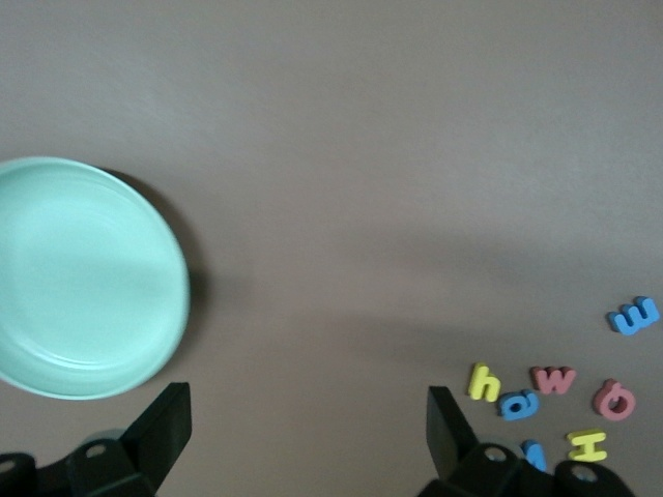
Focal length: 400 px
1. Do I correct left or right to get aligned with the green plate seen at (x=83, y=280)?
left
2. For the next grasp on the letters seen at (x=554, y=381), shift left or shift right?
right
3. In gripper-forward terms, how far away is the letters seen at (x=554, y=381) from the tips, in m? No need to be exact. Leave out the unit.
0.20
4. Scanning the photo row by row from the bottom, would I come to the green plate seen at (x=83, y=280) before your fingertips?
no
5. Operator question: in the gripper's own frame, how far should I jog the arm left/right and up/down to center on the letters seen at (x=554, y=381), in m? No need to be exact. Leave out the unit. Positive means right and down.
(0.21, 0.07)
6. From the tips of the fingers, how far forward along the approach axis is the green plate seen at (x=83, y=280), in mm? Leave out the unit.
177
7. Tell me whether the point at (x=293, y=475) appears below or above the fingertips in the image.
below
